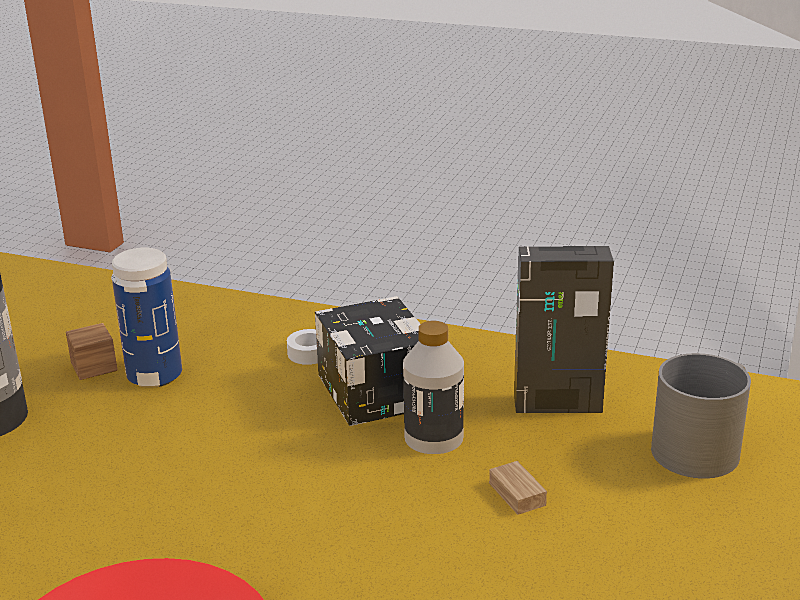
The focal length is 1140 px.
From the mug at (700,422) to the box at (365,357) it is 0.34 m.
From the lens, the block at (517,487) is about 1.10 m away.
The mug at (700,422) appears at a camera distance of 1.10 m.
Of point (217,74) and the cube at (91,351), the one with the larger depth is point (217,74).
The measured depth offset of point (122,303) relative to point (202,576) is 0.26 m.
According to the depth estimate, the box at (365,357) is 1.19 m from the camera.
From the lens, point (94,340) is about 1.31 m away.
